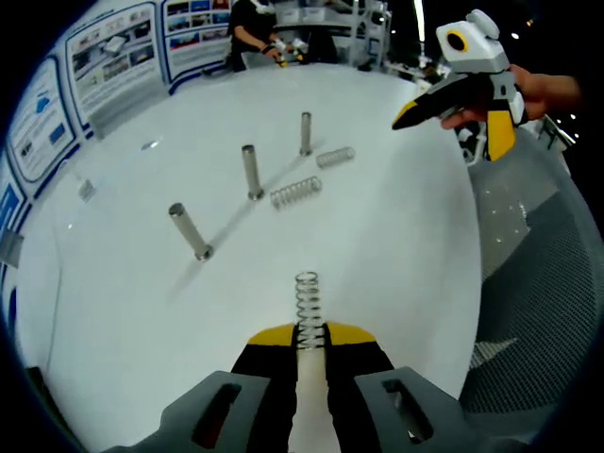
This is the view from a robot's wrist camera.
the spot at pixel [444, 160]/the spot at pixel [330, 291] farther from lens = The spot at pixel [444, 160].
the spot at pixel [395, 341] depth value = 0.117 meters.
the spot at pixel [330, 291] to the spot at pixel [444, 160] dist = 0.310 meters.
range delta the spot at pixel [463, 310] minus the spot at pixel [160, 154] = -0.143 meters.
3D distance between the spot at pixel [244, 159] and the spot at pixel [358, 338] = 0.157 meters.
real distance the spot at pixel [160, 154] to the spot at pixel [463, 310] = 0.470 meters.
